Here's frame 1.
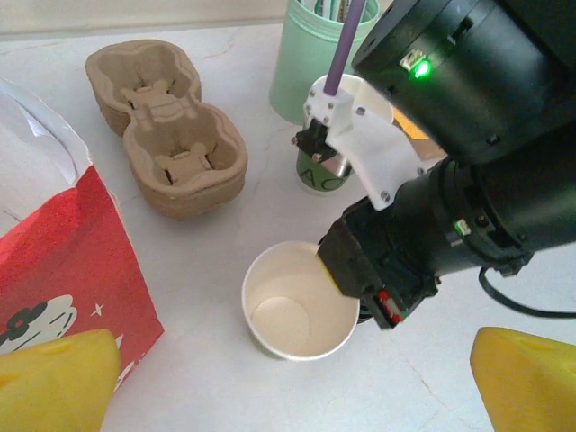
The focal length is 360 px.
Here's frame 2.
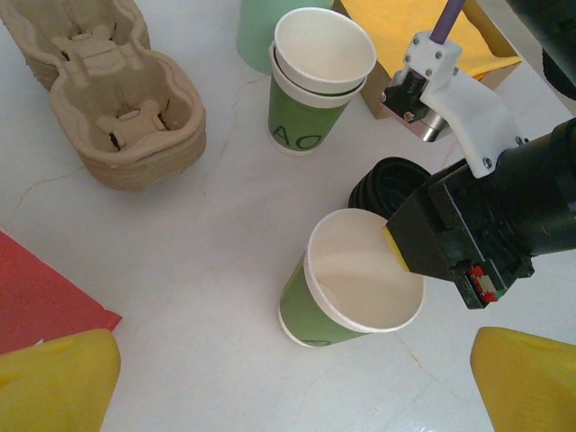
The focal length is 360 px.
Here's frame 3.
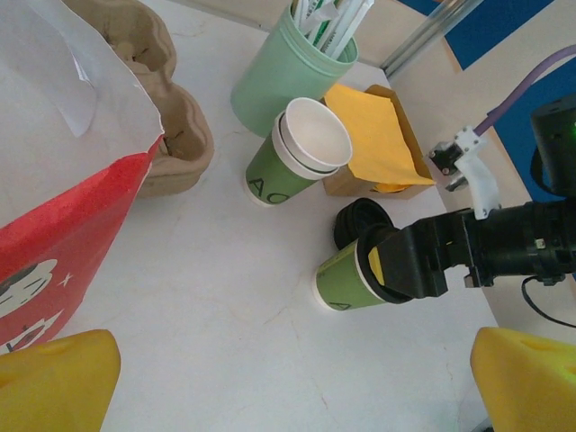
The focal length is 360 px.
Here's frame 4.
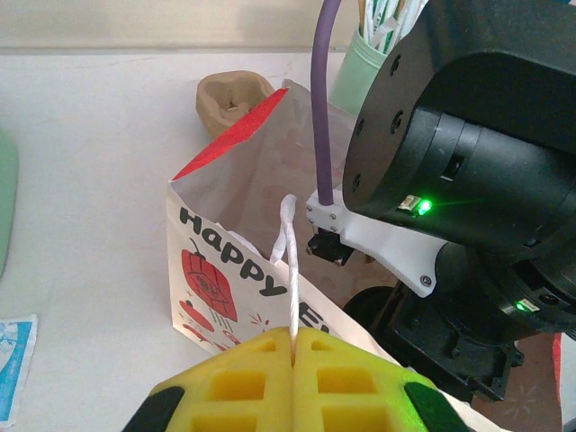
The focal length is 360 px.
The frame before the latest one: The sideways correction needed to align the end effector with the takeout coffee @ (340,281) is 5.4 cm to the right.
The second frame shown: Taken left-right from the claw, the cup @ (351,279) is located 4.8 cm to the right.
